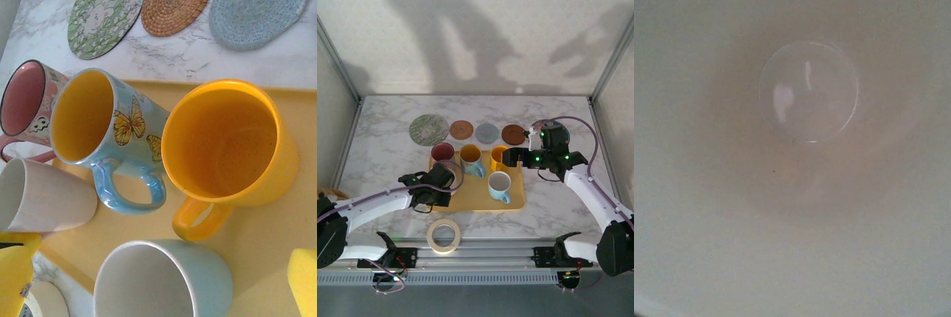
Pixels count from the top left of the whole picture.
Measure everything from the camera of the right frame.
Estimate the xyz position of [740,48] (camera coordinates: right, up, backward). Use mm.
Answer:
(-23, 48, -115)

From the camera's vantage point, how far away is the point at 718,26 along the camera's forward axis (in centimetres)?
11.0

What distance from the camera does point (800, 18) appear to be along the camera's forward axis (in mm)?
117

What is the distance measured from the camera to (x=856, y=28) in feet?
0.382

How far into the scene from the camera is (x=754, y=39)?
0.379 ft

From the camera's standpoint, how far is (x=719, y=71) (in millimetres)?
115

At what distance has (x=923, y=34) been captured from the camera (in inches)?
4.68

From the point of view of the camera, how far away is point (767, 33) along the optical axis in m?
0.116

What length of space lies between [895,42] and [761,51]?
0.063 meters

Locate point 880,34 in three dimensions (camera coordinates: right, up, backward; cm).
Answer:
(4.1, 5.8, -11.7)

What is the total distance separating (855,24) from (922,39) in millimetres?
34

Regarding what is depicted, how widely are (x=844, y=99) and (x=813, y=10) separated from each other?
0.044m

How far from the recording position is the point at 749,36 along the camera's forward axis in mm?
115
